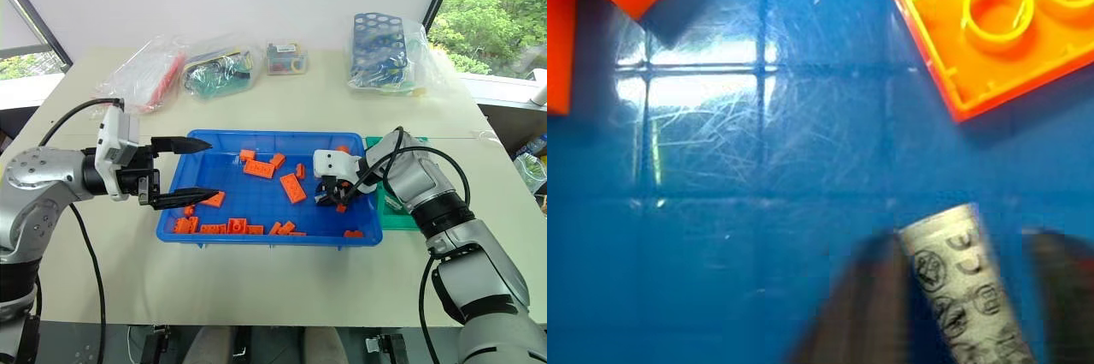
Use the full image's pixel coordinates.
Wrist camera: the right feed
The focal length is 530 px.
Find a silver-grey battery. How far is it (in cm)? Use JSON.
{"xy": [981, 335], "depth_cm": 9.9}
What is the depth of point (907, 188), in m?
0.115
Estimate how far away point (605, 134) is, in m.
0.114
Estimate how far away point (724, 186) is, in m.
0.114
